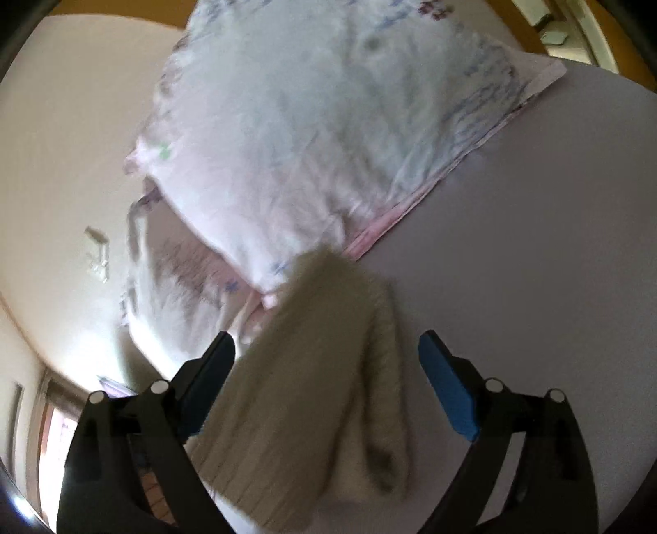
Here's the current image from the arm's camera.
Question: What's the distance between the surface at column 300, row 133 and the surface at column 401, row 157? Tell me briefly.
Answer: Looks like 0.086 m.

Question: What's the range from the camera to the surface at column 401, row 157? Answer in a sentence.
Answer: Its depth is about 0.192 m.

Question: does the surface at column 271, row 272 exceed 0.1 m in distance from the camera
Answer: yes

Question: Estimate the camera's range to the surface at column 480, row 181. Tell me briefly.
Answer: Looks like 0.177 m.

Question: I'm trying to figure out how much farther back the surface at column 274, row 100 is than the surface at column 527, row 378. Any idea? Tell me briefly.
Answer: Something like 0.065 m.

